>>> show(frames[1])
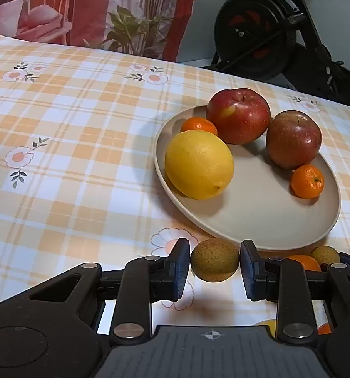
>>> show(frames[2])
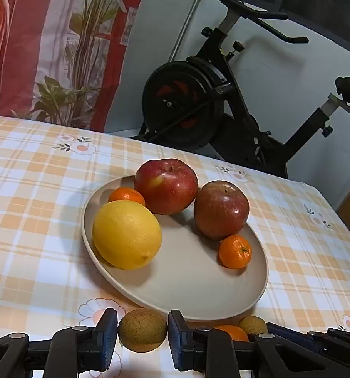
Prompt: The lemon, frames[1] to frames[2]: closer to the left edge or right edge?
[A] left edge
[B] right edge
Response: [A]

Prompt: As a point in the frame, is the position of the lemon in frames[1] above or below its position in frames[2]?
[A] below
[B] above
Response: [B]

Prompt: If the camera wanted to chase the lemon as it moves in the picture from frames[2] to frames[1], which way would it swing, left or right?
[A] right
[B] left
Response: [A]

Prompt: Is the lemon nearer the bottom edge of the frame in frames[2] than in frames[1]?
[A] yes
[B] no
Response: [A]

